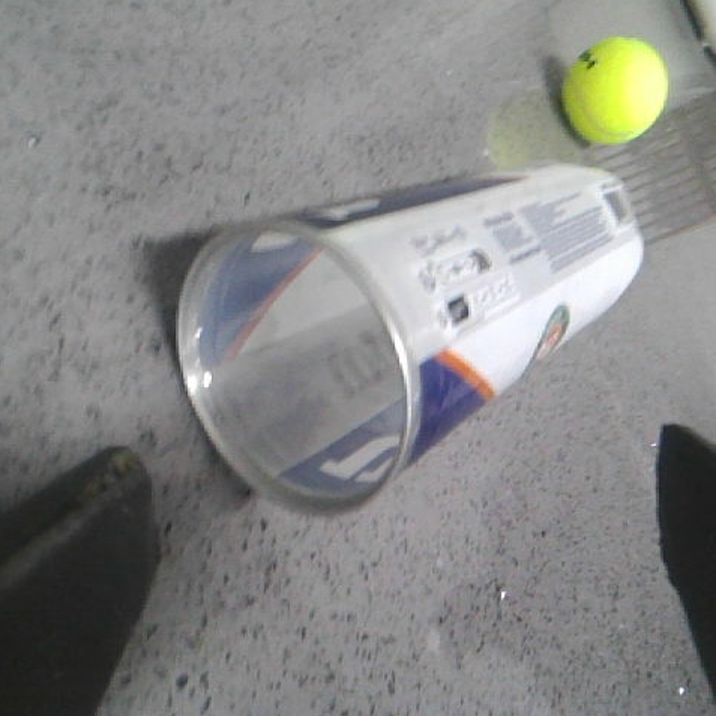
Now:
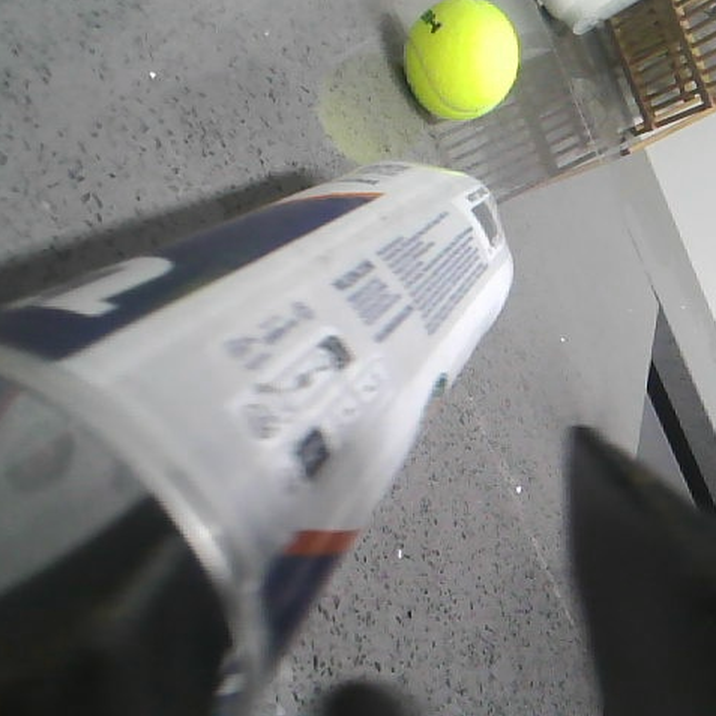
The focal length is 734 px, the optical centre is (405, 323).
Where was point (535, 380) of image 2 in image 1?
[674, 382]
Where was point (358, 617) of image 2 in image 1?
[500, 520]
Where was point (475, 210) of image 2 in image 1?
[606, 196]
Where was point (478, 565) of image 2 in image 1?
[607, 517]
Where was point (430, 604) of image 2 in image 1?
[561, 532]
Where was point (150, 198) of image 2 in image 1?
[363, 187]
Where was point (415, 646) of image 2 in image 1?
[547, 558]
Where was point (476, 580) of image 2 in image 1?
[605, 528]
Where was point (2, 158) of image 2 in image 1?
[277, 152]
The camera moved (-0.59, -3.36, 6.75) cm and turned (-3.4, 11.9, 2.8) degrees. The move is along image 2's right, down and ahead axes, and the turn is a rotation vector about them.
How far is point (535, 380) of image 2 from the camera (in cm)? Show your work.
Match in image 1: (674, 382)
Lens distortion: small
Without the rotation = (674, 382) rotated by (3.4, -11.9, -2.8) degrees = (512, 327)
Parallax in y = 327 - 380 = -53 px
Pixels from centre = 327 - 323 = 4 px
Depth = (focal length * move down - pixels from centre * move ahead) / parallax = (734 * (-3.36) - 4 * 6.75) / (-53) = (-2466.24 - 27) / (-53) = -2493.24 / (-53) = 47.0 cm
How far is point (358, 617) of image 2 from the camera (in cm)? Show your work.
Match in image 1: (500, 520)
Lens distortion: small
Without the rotation = (500, 520) rotated by (3.4, -11.9, -2.8) degrees = (355, 472)
Parallax in y = 472 - 617 = -145 px
Pixels from centre = 472 - 323 = 149 px
Depth = (focal length * move down - pixels from centre * move ahead) / parallax = (734 * (-3.36) - 149 * 6.75) / (-145) = (-2466.24 - 1005.75) / (-145) = -3471.99 / (-145) = 23.9 cm
